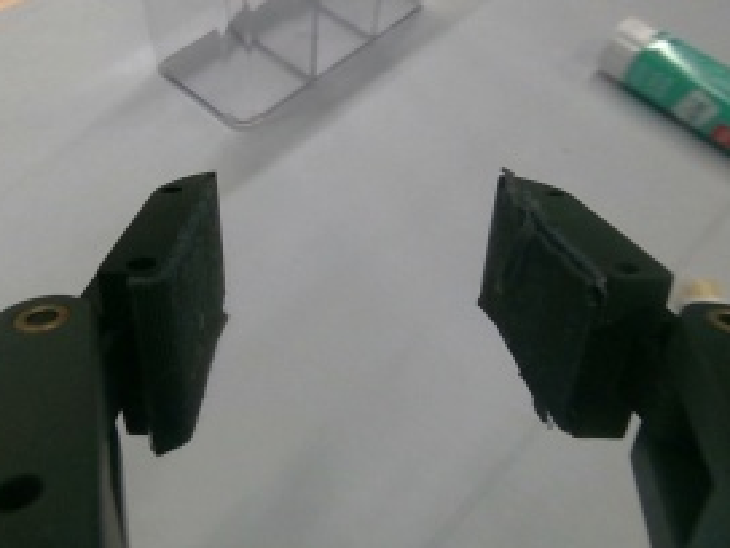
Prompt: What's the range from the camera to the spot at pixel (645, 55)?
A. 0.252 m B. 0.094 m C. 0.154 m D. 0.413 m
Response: A

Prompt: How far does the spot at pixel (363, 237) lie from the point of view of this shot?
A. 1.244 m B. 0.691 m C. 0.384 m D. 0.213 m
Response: D

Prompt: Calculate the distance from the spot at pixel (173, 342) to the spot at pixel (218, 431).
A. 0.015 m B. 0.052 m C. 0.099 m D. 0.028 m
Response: C

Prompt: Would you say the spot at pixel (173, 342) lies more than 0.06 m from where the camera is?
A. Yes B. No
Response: A

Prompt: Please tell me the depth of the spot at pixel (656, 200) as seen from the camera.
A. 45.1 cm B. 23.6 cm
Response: B

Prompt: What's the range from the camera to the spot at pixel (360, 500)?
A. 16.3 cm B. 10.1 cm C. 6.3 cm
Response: A

